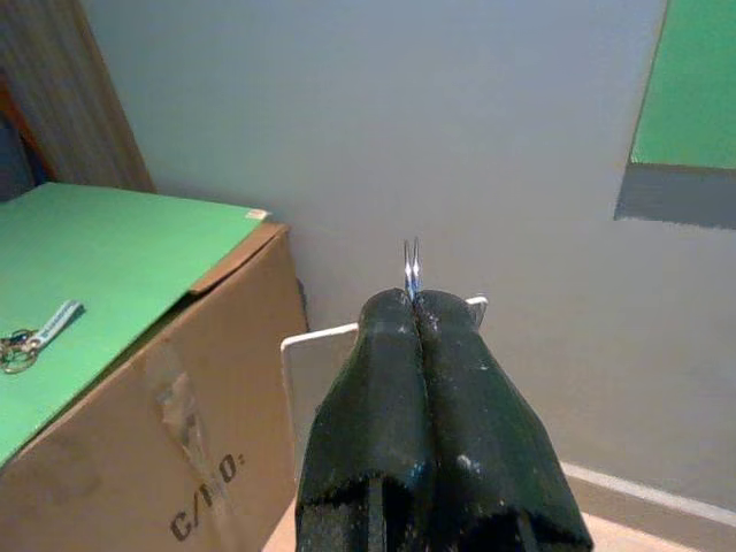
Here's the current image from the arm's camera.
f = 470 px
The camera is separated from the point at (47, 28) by 80.8 cm.
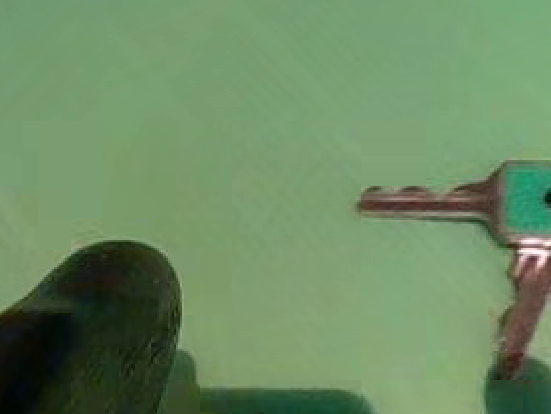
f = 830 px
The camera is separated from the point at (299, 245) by 18.1 cm.
